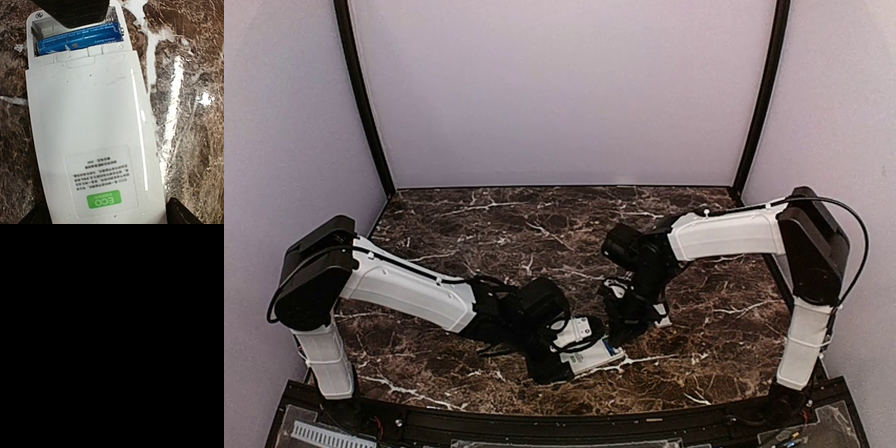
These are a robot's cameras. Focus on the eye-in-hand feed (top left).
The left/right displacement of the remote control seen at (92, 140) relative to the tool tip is 7 millimetres to the left.
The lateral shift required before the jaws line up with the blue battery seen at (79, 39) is 15 millimetres to the left.
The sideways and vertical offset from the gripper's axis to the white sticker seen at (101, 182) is 3 millimetres to the left and 24 millimetres up.
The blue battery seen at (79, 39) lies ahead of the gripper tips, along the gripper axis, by 33 millimetres.
